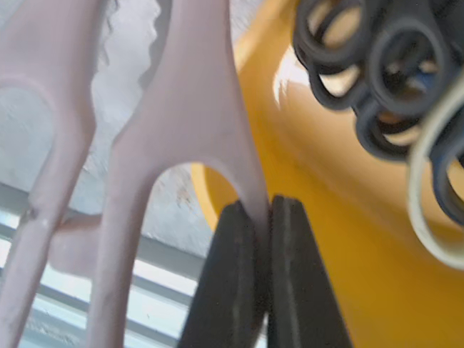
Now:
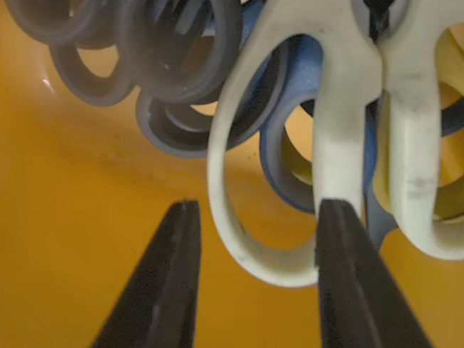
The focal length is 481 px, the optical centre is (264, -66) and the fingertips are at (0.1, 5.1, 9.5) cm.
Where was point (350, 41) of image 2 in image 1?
out of view
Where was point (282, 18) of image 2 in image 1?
out of view
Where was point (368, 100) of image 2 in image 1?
out of view
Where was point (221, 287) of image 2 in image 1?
[391, 260]
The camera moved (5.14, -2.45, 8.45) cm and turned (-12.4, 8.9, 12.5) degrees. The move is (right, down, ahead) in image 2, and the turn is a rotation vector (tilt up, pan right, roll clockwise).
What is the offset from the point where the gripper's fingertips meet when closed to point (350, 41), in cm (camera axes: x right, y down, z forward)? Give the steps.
In image 1: out of view, so can't triangulate
Estimated depth ≈ 9.9 cm
Right of the camera ≈ 1.8 cm
Down from the camera ≈ 2.0 cm
Offset = (right, down, depth) - fingertips = (1.8, 2.0, 9.9) - (0.1, 5.1, 9.5) = (1.7, -3.1, 0.4) cm
If I closed now, would that point be between the fingertips? no
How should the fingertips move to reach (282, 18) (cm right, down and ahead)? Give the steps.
In image 1: out of view, so can't triangulate
Estimated depth ≈ 9.7 cm
Right of the camera = (x - centre x) × depth / focal length = (282 - 264) × 9.7 / 481 = 0.4 cm
Down from the camera = (y - centre y) × depth / focal length = (18 - (-66)) × 9.7 / 481 = 1.7 cm
Offset = (right, down, depth) - fingertips = (0.4, 1.7, 9.7) - (0.1, 5.1, 9.5) = (0.3, -3.4, 0.2) cm
If I closed now, would that point be between the fingertips? no
